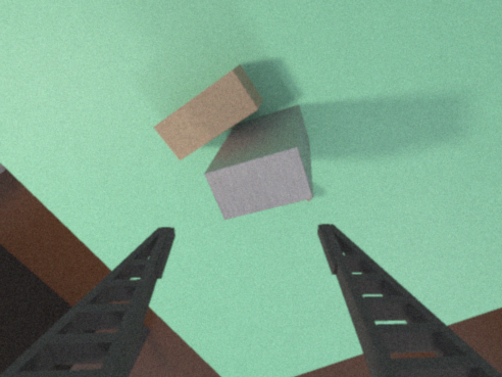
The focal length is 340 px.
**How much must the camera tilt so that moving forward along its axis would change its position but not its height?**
about 63°

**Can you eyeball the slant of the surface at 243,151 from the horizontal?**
about 90°

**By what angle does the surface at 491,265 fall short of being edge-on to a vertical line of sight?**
about 90°

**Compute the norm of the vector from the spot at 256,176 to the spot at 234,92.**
about 14.3 cm

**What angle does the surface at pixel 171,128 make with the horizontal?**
about 0°

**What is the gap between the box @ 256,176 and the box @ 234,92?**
about 0.7 cm

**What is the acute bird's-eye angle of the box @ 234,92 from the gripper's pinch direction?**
about 34°

